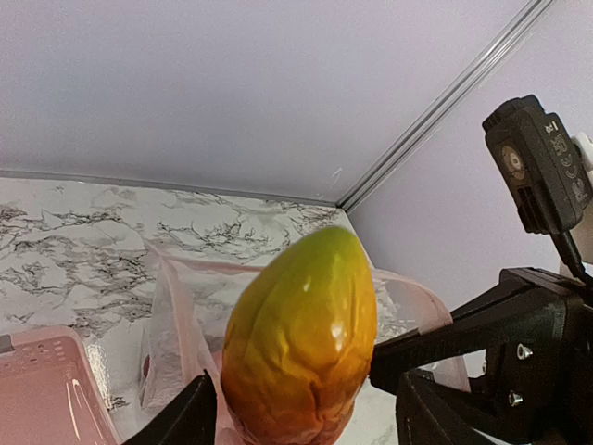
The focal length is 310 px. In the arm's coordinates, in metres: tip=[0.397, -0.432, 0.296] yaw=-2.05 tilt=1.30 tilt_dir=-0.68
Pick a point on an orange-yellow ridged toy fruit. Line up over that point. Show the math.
Orange-yellow ridged toy fruit: pixel (300, 342)
Where the gripper would land: (305, 391)
Gap right in the picture ≈ -0.019 m
Gap up in the picture ≈ 0.004 m
Picture right, in the arm's axes = (cos(yaw), sin(yaw)) = (cos(-2.05), sin(-2.05)) = (-0.461, -0.887)
Picture up, in the arm's axes = (-sin(yaw), cos(yaw)) = (0.887, -0.461)
Move = gap right × picture right + gap up × picture up = -0.019 × (-0.461, -0.887) + 0.004 × (0.887, -0.461) = (0.012, 0.015) m
Target = tip + move = (0.397, -0.432) + (0.012, 0.015) = (0.409, -0.417) m
Distance to move = √(0.012² + 0.015²) = 0.019 m
Lined up already (within 0.02 m)? 0.019 < 0.02, so yes
